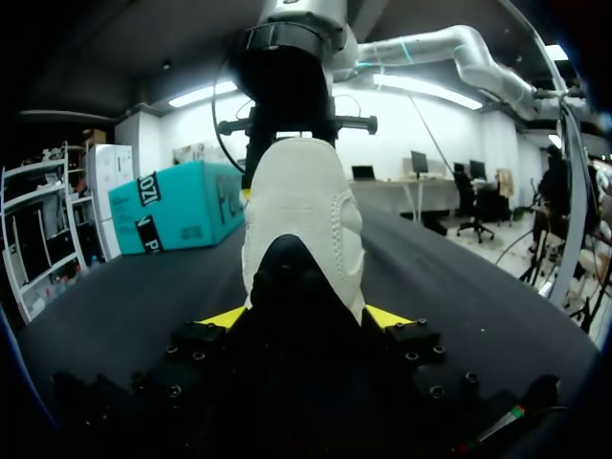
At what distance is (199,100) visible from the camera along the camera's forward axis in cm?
267.3

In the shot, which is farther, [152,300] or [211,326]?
[152,300]

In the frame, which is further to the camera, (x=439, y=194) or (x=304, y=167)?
(x=439, y=194)

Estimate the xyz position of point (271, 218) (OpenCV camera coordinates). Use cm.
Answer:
(-1.6, -0.7, 9.2)

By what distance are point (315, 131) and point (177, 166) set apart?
27.6 cm

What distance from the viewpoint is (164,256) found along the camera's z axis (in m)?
0.306

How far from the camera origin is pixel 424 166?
9.233 ft

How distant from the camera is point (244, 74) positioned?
9.6cm

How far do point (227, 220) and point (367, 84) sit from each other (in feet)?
12.001

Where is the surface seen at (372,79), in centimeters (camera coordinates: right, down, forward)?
(109.6, -257.5, 250.1)

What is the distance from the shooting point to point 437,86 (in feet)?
7.257

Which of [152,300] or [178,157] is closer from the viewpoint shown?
[152,300]

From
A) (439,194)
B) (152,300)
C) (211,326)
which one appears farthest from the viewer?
(439,194)

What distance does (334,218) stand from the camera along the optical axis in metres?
0.091

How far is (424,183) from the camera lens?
8.940 ft

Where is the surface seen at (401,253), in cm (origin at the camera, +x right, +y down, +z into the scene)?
(12.3, 2.5, 24.1)

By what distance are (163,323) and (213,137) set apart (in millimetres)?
3541

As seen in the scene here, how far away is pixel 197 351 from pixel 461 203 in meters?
3.307

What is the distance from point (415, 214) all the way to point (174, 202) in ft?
10.849

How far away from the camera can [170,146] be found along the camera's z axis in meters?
2.847

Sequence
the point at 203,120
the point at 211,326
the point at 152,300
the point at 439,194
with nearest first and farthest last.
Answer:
the point at 211,326 < the point at 152,300 < the point at 203,120 < the point at 439,194

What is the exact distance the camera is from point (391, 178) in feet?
9.913

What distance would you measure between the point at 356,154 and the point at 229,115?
2221mm
